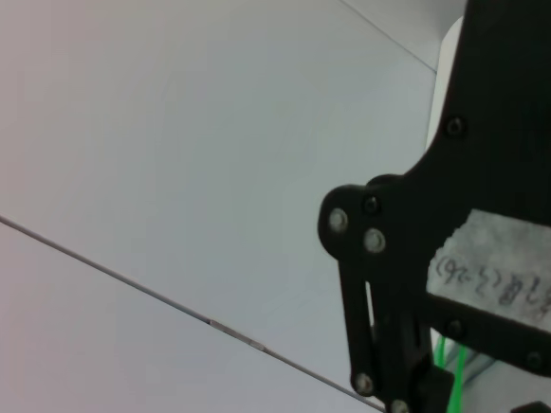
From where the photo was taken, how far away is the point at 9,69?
39.9 cm

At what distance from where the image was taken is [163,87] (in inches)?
18.19

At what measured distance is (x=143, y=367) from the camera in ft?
1.216

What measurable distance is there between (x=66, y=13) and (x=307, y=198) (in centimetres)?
24.0

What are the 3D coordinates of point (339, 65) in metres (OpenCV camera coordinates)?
(0.065, -0.144, 0.592)

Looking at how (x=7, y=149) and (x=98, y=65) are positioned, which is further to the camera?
(x=98, y=65)

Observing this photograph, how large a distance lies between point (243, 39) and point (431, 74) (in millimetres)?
261

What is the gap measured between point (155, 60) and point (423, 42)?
1.187 feet

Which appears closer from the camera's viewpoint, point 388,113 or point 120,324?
point 120,324

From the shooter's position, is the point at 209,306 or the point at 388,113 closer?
the point at 209,306

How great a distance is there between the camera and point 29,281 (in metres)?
0.354

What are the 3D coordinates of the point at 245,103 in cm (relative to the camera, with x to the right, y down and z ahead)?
(-2.6, -9.0, 50.2)

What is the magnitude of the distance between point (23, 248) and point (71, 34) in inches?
6.83

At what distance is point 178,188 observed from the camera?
43.4 centimetres

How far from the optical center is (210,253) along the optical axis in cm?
42.8

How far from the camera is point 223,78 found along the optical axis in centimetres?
50.0

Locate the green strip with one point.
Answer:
[457,386]

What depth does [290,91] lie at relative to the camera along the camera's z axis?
0.538m
